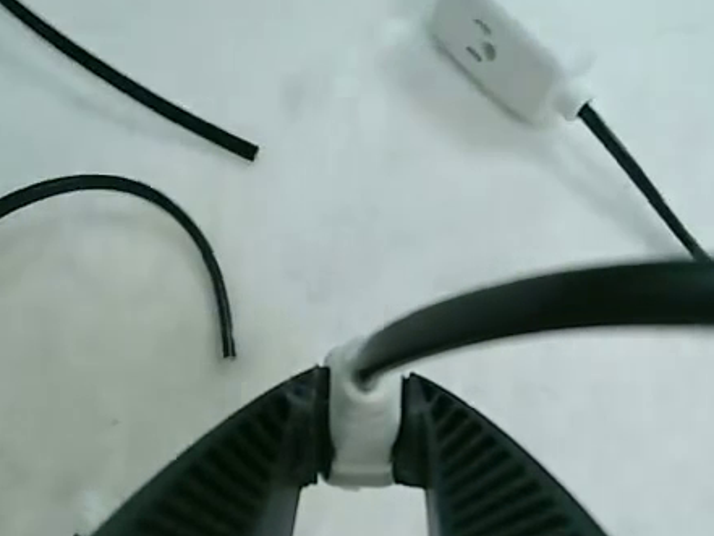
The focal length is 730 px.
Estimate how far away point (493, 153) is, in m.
0.22
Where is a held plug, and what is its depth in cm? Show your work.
Position in the image: (360, 452)
Opposite edges: (330, 412), (401, 411)
Apparent size = √((401 - 330)² + (412 - 411)²) = 71 px
Physical size ≈ 1.2 cm
Depth = focal length × physical size / apparent size = 730 × 1.2 / 71 = 12.3 cm
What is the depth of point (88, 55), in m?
0.23
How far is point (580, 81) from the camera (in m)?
0.20
